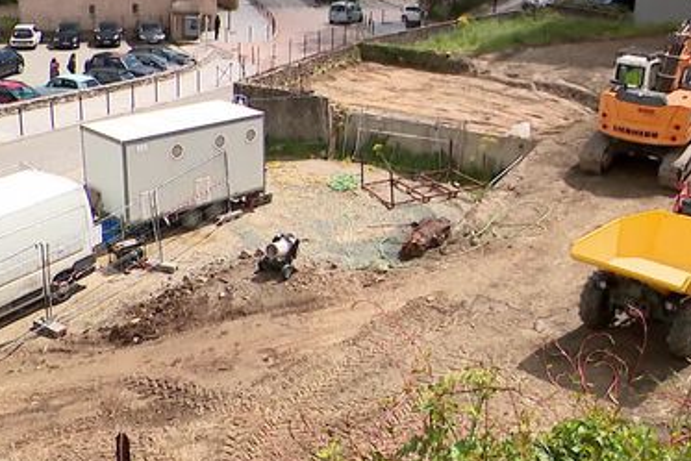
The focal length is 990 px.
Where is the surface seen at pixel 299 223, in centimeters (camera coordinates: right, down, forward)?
(-96, -16, 2058)

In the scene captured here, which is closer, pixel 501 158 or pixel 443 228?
pixel 443 228

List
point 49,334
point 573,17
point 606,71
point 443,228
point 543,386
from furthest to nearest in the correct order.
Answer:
point 573,17 → point 606,71 → point 443,228 → point 49,334 → point 543,386

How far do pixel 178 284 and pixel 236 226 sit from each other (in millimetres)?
3403

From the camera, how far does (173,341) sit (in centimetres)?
1485

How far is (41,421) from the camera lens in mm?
12668

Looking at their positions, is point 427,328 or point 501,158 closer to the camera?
point 427,328

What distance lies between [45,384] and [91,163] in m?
6.51

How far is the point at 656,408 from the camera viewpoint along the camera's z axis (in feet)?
38.0

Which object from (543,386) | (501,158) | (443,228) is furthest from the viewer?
(501,158)

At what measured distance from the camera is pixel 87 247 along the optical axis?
1738 cm

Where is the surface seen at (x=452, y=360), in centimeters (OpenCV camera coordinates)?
(143, 171, 1312)

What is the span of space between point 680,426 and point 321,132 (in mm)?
18735

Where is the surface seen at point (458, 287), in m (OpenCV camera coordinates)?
(1.80, 0.91, 15.67)

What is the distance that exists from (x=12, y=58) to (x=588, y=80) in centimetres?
2392

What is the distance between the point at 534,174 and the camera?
21054mm

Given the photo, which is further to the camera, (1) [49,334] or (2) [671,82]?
(2) [671,82]

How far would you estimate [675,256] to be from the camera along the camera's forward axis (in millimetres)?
12306

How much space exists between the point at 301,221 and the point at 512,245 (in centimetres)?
516

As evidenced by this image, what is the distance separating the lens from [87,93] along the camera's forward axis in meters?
32.8

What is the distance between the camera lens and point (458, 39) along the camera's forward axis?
111 feet

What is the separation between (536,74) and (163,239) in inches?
575

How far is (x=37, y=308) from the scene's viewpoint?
54.9 ft
